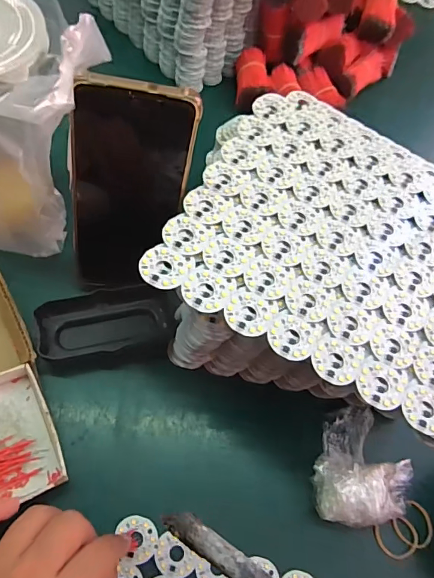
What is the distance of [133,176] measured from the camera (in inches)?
21.93

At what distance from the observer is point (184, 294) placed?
0.884ft

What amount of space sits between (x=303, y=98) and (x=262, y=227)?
15.7cm

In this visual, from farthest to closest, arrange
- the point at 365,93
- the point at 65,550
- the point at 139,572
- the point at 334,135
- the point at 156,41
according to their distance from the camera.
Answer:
the point at 365,93 → the point at 156,41 → the point at 334,135 → the point at 139,572 → the point at 65,550

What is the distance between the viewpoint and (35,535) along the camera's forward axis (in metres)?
0.220

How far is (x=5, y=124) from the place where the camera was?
10.90 inches

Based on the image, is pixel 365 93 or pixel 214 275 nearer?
pixel 214 275

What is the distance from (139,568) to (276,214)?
10.53 inches

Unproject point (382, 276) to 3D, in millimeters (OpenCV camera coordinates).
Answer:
(115, -6, 316)

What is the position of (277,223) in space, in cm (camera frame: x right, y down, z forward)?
(4.2, -4.4, 31.9)

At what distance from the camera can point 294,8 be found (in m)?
0.507

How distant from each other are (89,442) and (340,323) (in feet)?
0.664

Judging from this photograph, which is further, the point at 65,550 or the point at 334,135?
the point at 334,135

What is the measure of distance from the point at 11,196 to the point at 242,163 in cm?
17.4

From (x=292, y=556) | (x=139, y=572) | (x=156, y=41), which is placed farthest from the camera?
(x=156, y=41)

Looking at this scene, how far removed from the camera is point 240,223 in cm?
31.0

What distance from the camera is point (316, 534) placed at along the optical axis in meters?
0.305

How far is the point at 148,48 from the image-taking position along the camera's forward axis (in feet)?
1.775

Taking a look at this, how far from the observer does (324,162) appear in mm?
362

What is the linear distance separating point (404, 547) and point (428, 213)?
0.257m

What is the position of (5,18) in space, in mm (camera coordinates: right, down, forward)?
(-135, -169, 282)

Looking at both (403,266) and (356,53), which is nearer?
(403,266)

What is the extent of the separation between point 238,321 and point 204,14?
1.236 ft
